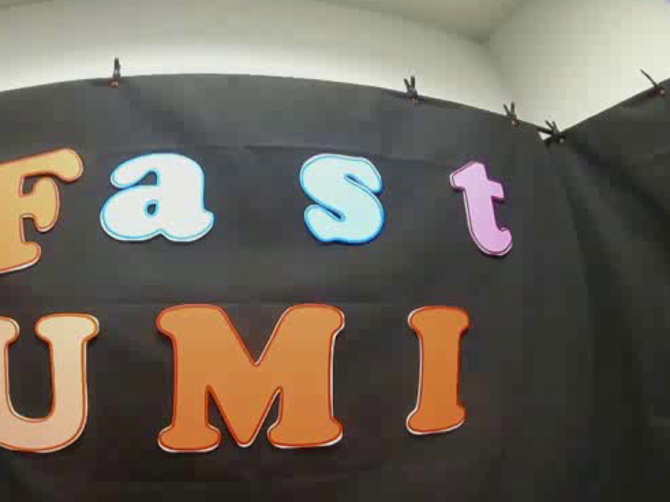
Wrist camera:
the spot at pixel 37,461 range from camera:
61.7 centimeters
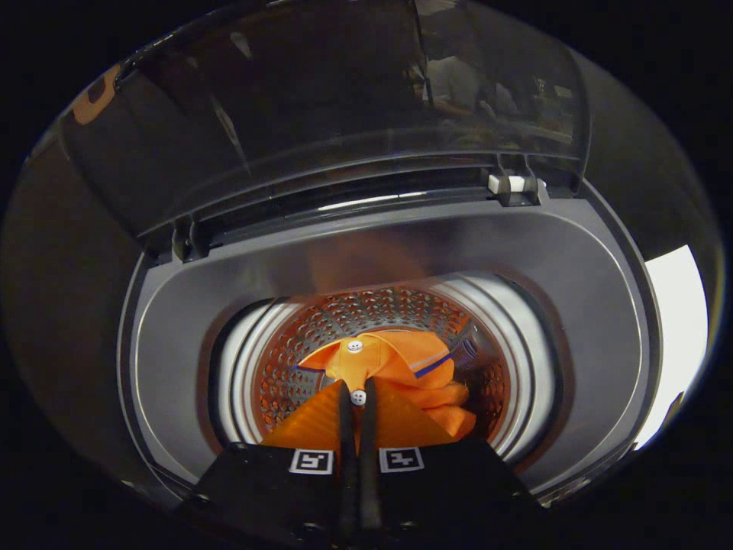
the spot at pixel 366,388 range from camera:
12.8 centimeters
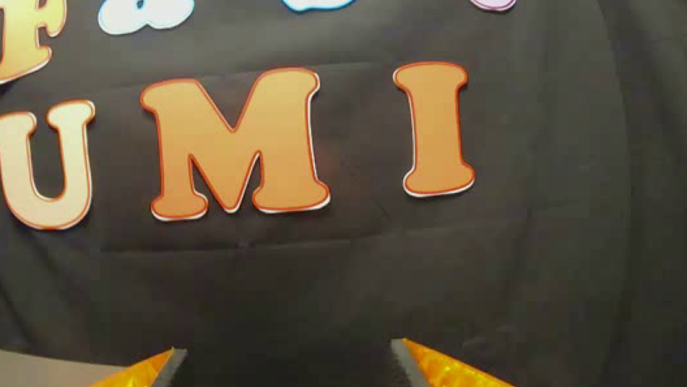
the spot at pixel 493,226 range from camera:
93.4 centimeters
